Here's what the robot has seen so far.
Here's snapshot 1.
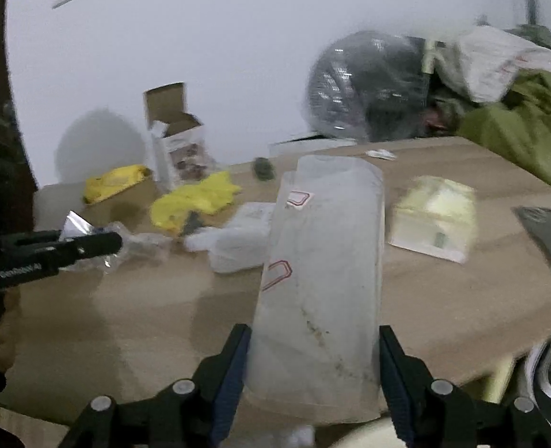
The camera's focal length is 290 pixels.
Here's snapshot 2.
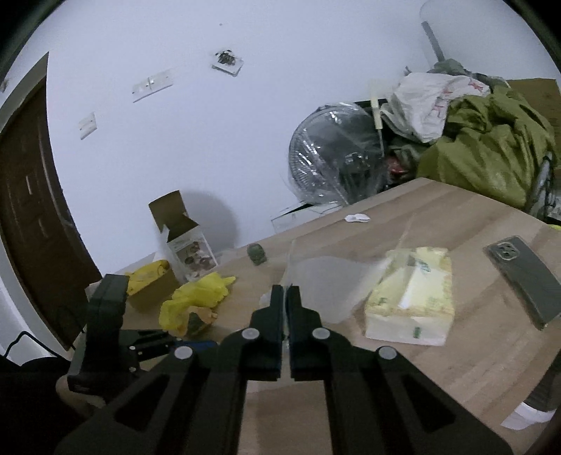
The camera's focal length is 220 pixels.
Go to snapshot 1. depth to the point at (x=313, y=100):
86.1 cm.
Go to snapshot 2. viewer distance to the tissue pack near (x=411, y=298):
17.0 cm.
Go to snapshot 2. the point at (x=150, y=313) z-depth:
42.3 cm.
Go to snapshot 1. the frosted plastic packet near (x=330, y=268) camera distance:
12.4 cm.
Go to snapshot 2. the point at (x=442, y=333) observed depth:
14.8 cm.
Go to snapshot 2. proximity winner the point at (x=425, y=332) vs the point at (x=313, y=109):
The point at (x=425, y=332).
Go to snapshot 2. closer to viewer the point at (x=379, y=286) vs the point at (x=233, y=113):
The point at (x=379, y=286).
